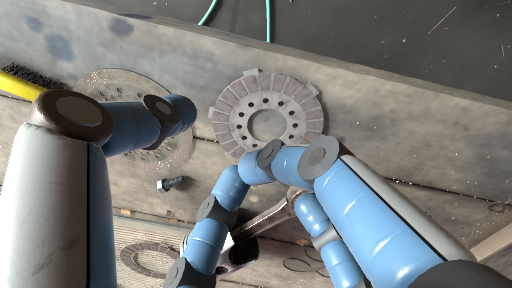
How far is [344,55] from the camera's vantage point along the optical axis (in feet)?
1.36

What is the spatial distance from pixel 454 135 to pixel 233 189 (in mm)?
200

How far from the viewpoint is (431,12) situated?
37.0 cm

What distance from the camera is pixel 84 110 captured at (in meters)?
0.08

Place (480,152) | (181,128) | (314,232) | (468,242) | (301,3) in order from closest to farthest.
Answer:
1. (181,128)
2. (314,232)
3. (480,152)
4. (468,242)
5. (301,3)

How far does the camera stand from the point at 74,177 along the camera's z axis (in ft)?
0.20

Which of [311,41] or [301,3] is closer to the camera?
[301,3]

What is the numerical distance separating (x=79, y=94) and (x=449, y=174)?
0.986 ft

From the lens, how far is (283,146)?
0.13 metres

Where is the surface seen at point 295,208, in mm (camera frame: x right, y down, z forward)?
(30, 48, 187)

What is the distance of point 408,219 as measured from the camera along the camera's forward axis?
6.0 centimetres

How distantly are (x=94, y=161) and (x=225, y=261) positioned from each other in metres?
0.22

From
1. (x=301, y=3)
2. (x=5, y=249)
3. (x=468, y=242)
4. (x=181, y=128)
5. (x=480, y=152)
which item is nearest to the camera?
(x=5, y=249)

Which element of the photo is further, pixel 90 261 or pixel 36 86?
pixel 36 86

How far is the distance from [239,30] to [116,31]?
9.96 inches

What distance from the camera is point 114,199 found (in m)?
0.30

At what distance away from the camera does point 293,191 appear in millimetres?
252

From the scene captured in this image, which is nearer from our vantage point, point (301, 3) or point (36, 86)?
point (36, 86)

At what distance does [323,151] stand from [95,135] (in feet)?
0.26

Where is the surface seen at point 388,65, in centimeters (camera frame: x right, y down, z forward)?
(22.4, -13.3, 42.0)

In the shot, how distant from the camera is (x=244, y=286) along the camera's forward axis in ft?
1.38

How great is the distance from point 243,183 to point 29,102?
216 millimetres

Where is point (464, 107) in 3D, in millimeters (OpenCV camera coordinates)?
(169, -30, 201)
